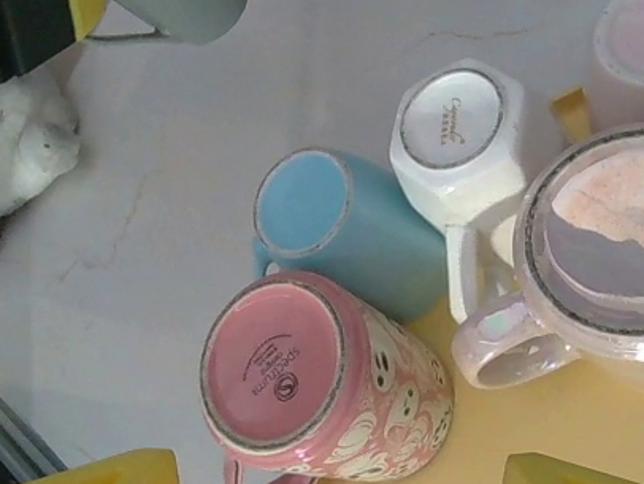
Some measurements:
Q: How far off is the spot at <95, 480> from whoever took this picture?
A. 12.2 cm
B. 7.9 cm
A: B. 7.9 cm
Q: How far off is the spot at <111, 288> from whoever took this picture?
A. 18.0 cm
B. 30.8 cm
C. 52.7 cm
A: C. 52.7 cm
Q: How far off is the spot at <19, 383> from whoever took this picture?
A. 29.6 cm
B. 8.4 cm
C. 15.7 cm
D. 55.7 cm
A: D. 55.7 cm
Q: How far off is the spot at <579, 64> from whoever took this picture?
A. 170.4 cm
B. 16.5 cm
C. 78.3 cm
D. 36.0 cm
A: D. 36.0 cm
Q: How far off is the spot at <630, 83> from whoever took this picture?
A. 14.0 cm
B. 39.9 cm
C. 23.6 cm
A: C. 23.6 cm
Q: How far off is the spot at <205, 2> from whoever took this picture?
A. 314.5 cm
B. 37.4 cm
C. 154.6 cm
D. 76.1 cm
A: B. 37.4 cm
